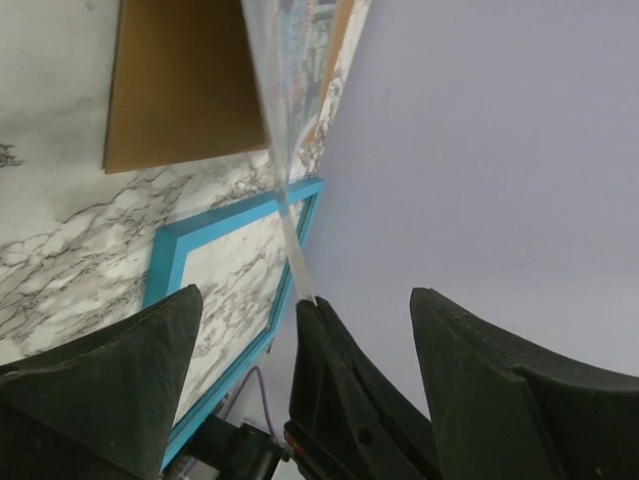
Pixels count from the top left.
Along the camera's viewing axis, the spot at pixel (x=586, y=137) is sixty-two centimetres out.
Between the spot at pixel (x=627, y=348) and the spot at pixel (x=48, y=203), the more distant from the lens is the spot at pixel (x=627, y=348).
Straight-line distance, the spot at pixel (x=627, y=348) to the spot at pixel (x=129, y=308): seventy-eight centimetres.
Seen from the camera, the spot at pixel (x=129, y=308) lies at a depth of thirty-two centimetres.
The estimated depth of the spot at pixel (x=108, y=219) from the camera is twenty-six centimetres.
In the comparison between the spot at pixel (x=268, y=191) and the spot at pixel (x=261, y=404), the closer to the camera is the spot at pixel (x=268, y=191).
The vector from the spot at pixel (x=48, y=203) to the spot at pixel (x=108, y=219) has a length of five centimetres.
